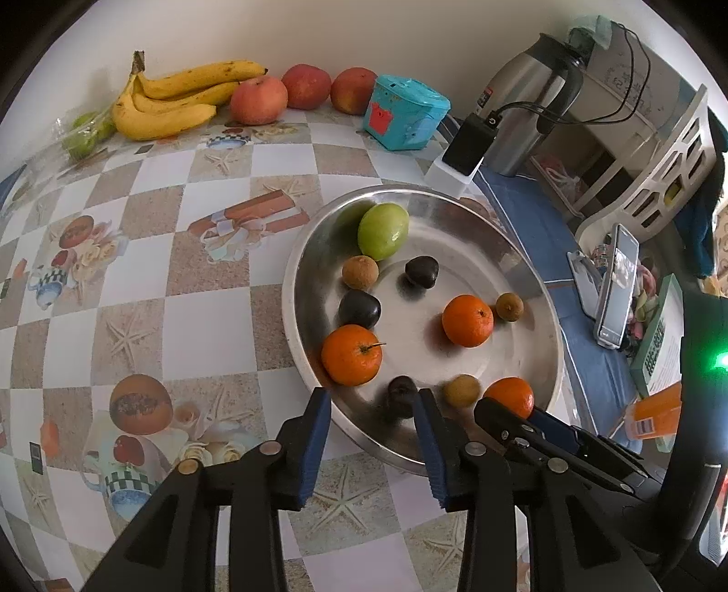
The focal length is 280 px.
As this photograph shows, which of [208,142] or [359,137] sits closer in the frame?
[208,142]

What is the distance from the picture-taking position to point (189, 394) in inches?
5.60

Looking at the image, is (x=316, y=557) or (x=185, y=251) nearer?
(x=316, y=557)

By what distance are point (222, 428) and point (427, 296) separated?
0.584ft

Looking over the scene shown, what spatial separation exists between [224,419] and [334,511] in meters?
0.09

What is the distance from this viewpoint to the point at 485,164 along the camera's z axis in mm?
391

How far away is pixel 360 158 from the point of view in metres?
0.29

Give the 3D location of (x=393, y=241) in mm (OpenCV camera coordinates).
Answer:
(22, -41, 207)

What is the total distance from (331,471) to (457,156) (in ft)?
1.04

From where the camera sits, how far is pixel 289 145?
27.5cm

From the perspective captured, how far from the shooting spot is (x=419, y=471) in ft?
0.41

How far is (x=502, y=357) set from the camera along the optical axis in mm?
216

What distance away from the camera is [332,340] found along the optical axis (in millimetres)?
158

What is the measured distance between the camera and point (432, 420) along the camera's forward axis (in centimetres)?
8.8

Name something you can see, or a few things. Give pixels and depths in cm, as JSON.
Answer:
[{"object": "stand", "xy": [586, 286], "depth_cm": 31.6}, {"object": "steel tray", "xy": [289, 292], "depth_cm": 15.9}, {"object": "kettle", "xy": [525, 114], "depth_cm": 31.3}, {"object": "green fruit", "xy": [382, 230], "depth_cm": 20.2}, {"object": "charger", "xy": [470, 146], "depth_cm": 25.6}, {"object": "teal box", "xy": [404, 119], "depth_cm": 28.0}]

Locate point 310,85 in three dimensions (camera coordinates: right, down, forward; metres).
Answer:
(-0.073, -0.284, 0.295)

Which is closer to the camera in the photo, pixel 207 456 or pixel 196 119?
pixel 207 456

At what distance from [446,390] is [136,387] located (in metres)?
0.21
